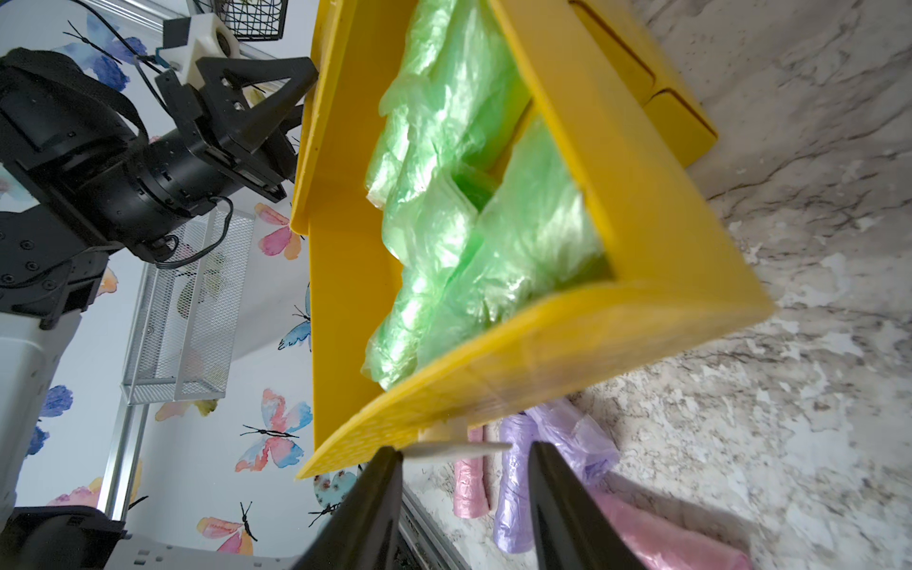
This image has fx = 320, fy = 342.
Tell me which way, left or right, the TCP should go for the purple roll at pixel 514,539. right
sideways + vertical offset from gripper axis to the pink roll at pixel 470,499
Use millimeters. right 11 millimeters, down 247 millimeters
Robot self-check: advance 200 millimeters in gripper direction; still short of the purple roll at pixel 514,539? no
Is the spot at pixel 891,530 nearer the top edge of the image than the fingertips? no
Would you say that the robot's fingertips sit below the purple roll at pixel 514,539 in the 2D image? no
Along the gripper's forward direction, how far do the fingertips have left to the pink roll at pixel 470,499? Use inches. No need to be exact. 6 inches
